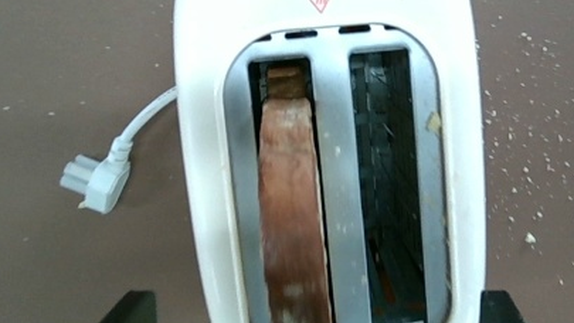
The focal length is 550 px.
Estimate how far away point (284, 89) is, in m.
0.227
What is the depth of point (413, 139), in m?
0.239
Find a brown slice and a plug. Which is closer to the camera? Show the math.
Brown slice: pixel (288, 166), depth: about 17.4 cm
Plug: pixel (89, 177), depth: about 35.9 cm
Compare the depths: 17.4 < 35.9
Closer: brown slice
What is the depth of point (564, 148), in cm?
41.1
